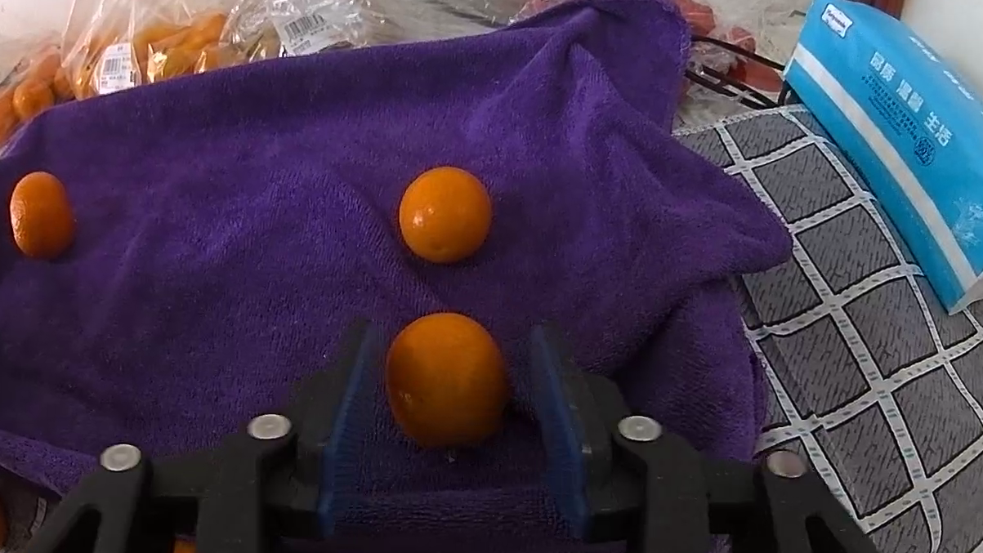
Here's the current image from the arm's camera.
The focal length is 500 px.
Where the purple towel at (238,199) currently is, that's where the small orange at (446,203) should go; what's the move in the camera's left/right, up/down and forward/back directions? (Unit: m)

left: 0.09 metres, up: 0.00 metres, forward: 0.05 metres

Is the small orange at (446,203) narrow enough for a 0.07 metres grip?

yep

